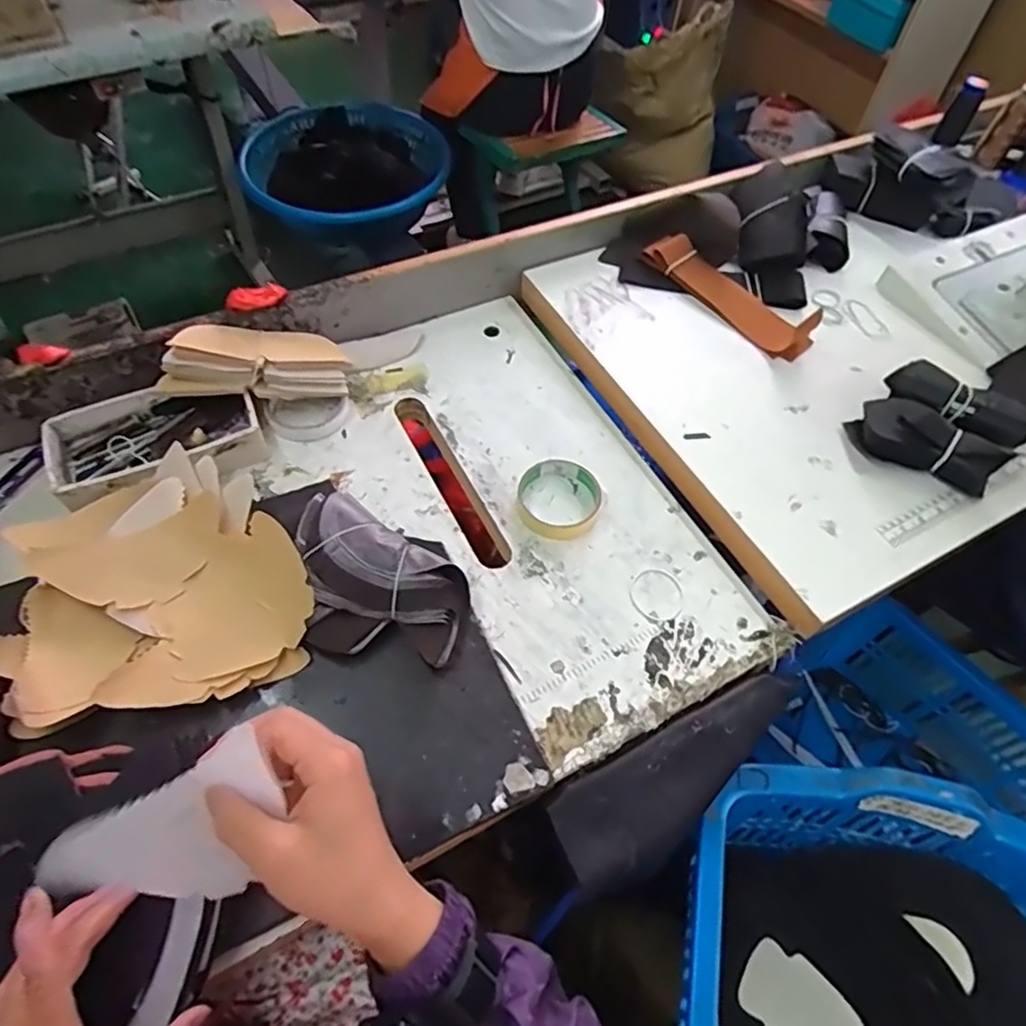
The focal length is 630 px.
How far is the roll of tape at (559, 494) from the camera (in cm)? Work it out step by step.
Edge pixels: (516, 499), (603, 499)
Actual span ~ 8.7 cm
Span in pixels = 603 - 516 = 87 px
Distance = focal length * actual span / span in pixels = 630 * 8.7 / 87 = 63.0 cm
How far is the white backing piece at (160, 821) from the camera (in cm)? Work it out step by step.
Edge pixels: (48, 893), (267, 759)
Actual span ~ 13.6 cm
Span in pixels = sqrt((267 - 48)**2 + (893 - 759)**2) = 257 px
Distance = focal length * actual span / span in pixels = 630 * 13.6 / 257 = 33.3 cm
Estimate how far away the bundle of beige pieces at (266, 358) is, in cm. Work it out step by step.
Edge pixels: (161, 360), (352, 366)
Actual span ~ 19.7 cm
Span in pixels = sqrt((352 - 161)**2 + (366 - 360)**2) = 191 px
Distance = focal length * actual span / span in pixels = 630 * 19.7 / 191 = 65.0 cm
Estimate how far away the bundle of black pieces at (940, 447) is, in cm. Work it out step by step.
Edge pixels: (863, 406), (1006, 464)
Actual span ~ 15.4 cm
Span in pixels = sqrt((1006 - 863)**2 + (464 - 406)**2) = 154 px
Distance = focal length * actual span / span in pixels = 630 * 15.4 / 154 = 63.0 cm
